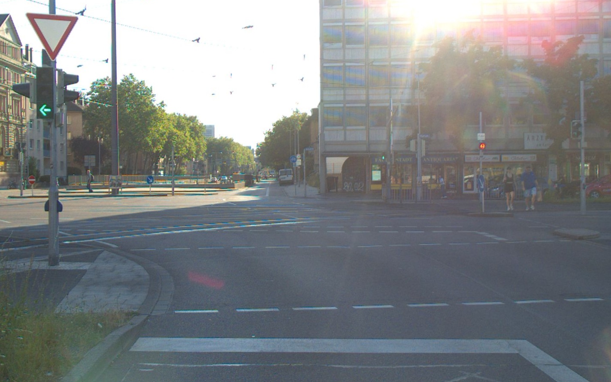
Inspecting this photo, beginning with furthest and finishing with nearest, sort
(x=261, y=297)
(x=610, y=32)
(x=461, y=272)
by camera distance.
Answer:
(x=610, y=32) → (x=461, y=272) → (x=261, y=297)

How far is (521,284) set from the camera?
9973 mm

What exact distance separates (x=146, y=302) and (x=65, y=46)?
522 cm

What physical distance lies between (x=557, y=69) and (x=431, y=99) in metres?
10.2

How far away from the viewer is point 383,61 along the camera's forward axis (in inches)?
2162

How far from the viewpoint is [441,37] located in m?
54.6

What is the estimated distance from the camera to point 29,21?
11.0 m

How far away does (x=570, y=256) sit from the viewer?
521 inches

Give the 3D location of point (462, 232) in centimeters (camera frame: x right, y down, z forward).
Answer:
(402, 102, 1797)

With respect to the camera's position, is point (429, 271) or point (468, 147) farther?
point (468, 147)

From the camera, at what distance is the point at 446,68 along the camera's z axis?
165ft

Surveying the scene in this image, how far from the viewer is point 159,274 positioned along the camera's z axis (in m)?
10.6

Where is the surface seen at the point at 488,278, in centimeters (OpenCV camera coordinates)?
(272, 124, 1048)

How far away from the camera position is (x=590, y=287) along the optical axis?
9.64 m

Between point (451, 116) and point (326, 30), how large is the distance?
12326mm

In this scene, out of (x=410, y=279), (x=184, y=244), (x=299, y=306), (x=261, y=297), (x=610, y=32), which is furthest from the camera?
(x=610, y=32)

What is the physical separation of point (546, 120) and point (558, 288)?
4222 cm

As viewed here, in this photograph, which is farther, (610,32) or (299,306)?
(610,32)

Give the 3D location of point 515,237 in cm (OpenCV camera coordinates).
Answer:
(497, 106, 1669)

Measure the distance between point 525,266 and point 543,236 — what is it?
5.40 m

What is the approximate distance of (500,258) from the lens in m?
13.0

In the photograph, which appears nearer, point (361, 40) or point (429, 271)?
point (429, 271)

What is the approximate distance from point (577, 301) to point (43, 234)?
13.7 meters
